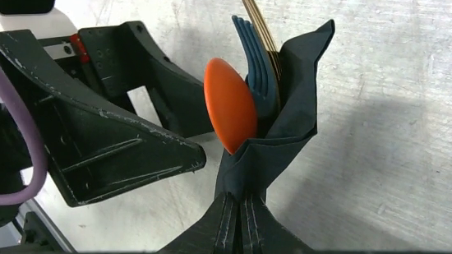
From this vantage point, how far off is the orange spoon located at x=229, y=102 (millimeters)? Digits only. 126
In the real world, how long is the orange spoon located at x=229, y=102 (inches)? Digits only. 1.4
